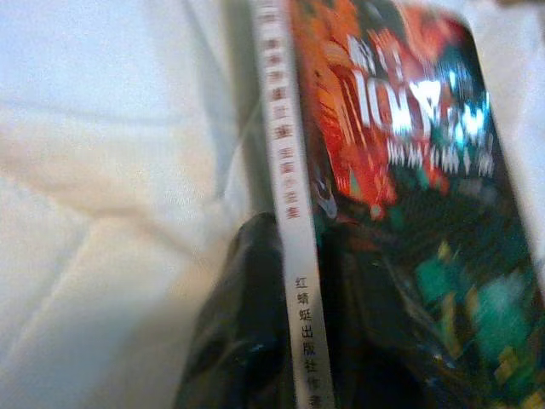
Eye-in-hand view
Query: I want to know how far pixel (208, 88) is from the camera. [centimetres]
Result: Roughly 11.1 centimetres from the viewpoint.
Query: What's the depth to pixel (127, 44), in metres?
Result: I'd estimate 0.102 metres.
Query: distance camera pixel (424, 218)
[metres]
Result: It's about 0.116 metres away.
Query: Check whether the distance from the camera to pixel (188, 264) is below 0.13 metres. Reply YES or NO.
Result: YES.
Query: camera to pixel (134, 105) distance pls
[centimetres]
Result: Looks like 9.7 centimetres.
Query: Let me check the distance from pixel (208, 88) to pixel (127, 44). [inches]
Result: I get 1.0 inches.
